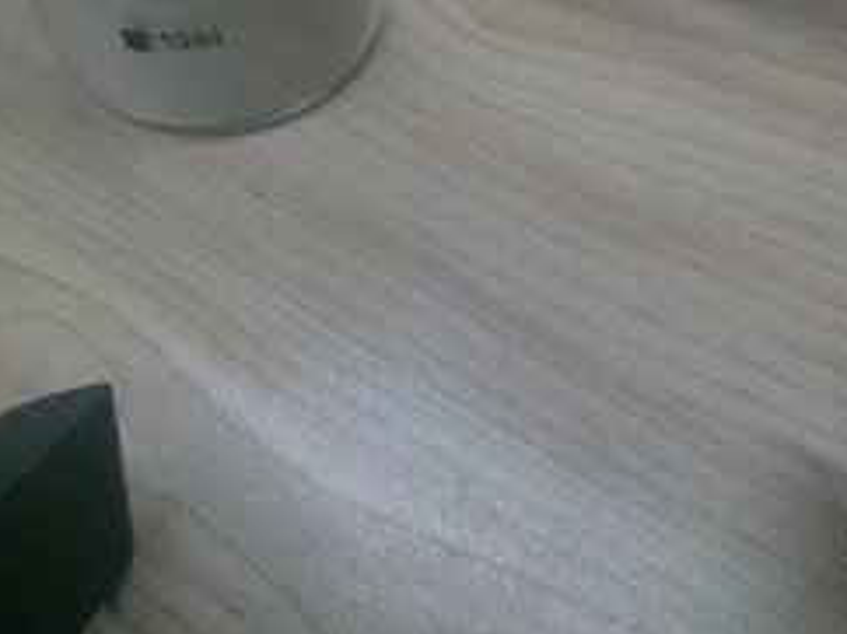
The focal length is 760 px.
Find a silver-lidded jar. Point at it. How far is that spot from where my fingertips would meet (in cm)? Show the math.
Where the fingertips would meet: pixel (485, 405), depth: about 11.2 cm
Silver-lidded jar: pixel (211, 29), depth: about 11.5 cm
Ahead = object depth - fingertip depth = 11.5 - 11.2 = 0.3 cm
Right of the fingertips: about -4.1 cm
Down from the fingertips: about -5.7 cm
Straight-line distance = sqrt(ahead^2 + right^2 + down^2) = sqrt(0.3^2 + (-4.1)^2 + (-5.7)^2) = 7.0 cm
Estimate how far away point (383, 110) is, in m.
0.14
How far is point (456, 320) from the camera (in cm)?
11.6
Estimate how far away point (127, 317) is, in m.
0.12
